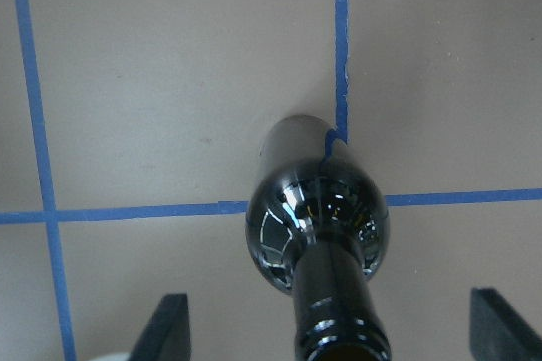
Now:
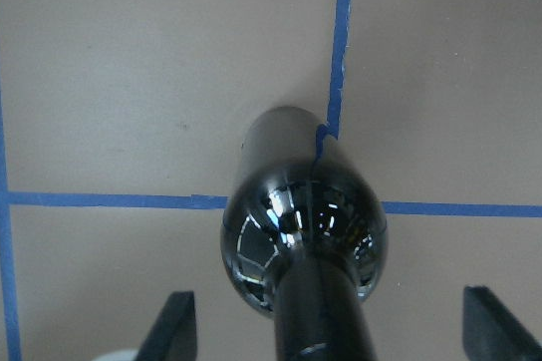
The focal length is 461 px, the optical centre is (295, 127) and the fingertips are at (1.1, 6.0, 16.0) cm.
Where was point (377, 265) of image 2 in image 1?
[380, 247]
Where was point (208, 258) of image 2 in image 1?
[237, 258]
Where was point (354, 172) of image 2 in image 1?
[357, 166]
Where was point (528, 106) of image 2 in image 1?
[523, 96]
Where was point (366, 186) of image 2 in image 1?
[367, 179]
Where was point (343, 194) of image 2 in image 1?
[347, 187]
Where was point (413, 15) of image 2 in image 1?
[407, 22]
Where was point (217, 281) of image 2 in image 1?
[247, 279]
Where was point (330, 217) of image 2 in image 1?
[336, 207]
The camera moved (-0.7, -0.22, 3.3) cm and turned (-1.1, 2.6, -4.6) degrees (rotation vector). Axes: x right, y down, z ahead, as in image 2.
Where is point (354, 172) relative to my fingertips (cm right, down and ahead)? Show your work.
Same point in image 1: (357, 166)
Lens distortion: small
With the camera's turn undone = (357, 166) rotated by (1.1, -2.6, 4.6) degrees = (333, 161)
Disparity in x = 333 - 354 = -21 px
Pixels from centre = 333 - 295 = 38 px
Depth = (focal length * move right - pixels from centre * move ahead) / disparity = (461 * (-0.7) - 38 * 3.3) / (-21) = (-322.7 - 125.4) / (-21) = -448.1 / (-21) = 21.3 cm
Right of the camera = (x - centre x) * depth / focal length = (354 - 295) * 21.3 / 461 = 2.7 cm
Down from the camera = (y - centre y) * depth / focal length = (172 - 127) * 21.3 / 461 = 2.1 cm
From the fingertips = (right, down, depth) - fingertips = (2.7, 2.1, 21.3) - (1.1, 6.0, 16.0) = (1.6, -3.9, 5.3) cm
Between the fingers? no
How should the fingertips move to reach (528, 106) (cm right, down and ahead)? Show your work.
Same point in image 1: (523, 96)
Lens distortion: small
With the camera's turn undone = (523, 96) rotated by (1.1, -2.6, 4.6) degrees = (500, 105)
Disparity in x = 500 - 528 = -28 px
Pixels from centre = 500 - 295 = 205 px
Depth = (focal length * move right - pixels from centre * move ahead) / disparity = (461 * (-0.7) - 205 * 3.3) / (-28) = (-322.7 - 676.5) / (-28) = -999.2 / (-28) = 35.7 cm
Right of the camera = (x - centre x) * depth / focal length = (528 - 295) * 35.7 / 461 = 18.0 cm
Down from the camera = (y - centre y) * depth / focal length = (106 - 127) * 35.7 / 461 = -1.6 cm
From the fingertips = (right, down, depth) - fingertips = (18.0, -1.6, 35.7) - (1.1, 6.0, 16.0) = (16.9, -7.6, 19.7) cm
Between the fingers? no
